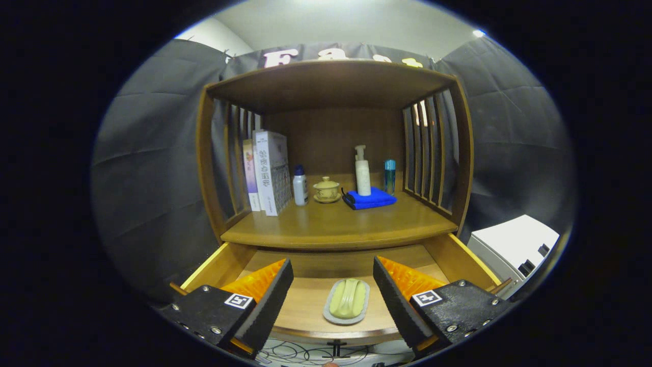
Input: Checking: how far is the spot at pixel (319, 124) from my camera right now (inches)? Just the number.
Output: 22.2
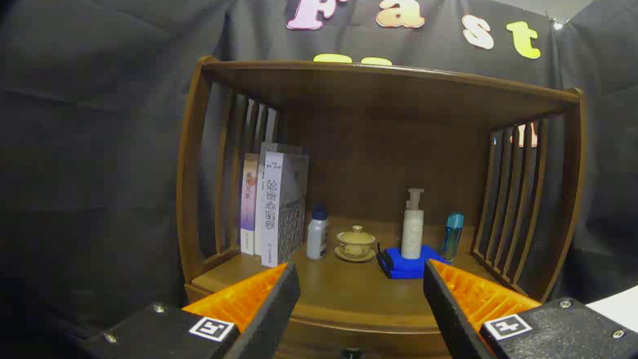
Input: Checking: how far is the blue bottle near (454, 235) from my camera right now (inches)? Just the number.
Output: 19.9
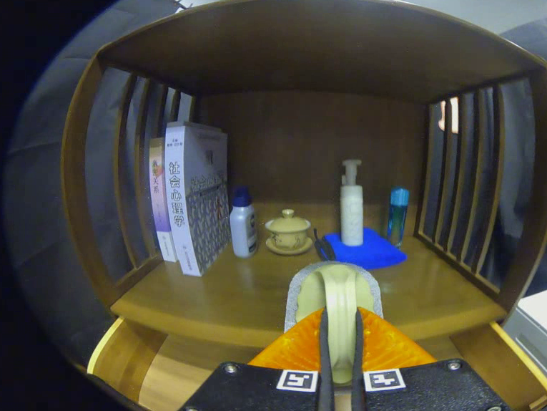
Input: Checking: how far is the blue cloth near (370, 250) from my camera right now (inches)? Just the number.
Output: 14.4
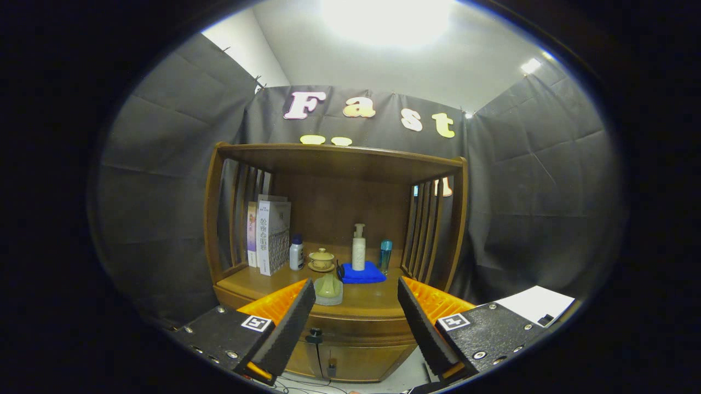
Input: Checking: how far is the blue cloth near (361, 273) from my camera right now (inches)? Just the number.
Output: 20.0
